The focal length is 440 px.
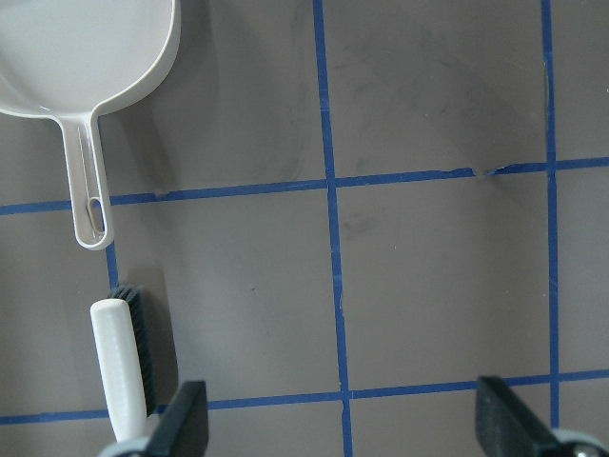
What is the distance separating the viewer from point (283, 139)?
46.6cm

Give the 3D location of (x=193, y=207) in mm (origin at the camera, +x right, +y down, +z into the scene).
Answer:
(-125, -20, 473)

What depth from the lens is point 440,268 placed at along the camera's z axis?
481 millimetres

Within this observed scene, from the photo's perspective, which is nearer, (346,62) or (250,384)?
(346,62)

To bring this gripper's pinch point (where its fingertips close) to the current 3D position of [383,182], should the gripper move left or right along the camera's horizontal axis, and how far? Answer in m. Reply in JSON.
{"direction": "right", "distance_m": 0.067}

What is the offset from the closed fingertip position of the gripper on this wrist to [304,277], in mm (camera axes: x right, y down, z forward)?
(-17, -3, 322)

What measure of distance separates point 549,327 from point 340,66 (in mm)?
366

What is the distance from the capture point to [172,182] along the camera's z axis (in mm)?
471

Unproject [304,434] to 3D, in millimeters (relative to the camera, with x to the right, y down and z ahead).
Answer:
(-6, 238, 500)

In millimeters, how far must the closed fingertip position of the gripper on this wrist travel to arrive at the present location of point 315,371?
348

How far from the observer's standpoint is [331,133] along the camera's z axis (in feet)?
1.528

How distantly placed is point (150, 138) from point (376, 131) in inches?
9.41

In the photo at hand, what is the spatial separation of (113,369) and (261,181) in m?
0.240

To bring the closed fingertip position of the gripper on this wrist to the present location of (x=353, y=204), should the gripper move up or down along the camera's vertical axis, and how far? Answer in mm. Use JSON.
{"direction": "up", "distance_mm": 83}

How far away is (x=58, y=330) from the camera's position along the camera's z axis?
48.7cm

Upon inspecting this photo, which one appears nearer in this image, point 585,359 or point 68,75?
point 68,75

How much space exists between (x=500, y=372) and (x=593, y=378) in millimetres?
106

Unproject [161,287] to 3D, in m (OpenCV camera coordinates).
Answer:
(-0.163, 0.068, 0.483)

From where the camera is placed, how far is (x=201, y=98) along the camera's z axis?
46.2cm

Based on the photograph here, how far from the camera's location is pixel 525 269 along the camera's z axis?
1.577 ft

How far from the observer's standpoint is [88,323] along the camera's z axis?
19.17 inches

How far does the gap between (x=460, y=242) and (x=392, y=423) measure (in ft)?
0.716

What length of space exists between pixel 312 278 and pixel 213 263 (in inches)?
4.30

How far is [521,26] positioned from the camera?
1.491 ft

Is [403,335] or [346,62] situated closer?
[346,62]
